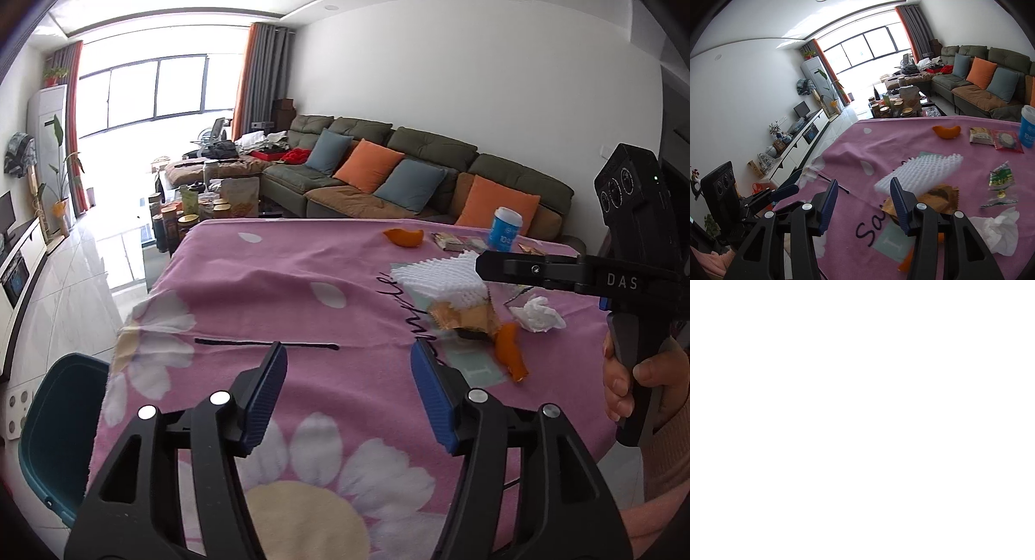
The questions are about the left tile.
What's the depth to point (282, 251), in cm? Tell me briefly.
31.9cm or so.

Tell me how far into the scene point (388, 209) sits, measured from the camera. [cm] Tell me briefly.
Estimated at 153.6cm.

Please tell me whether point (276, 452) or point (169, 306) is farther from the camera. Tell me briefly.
The more distant is point (169, 306).

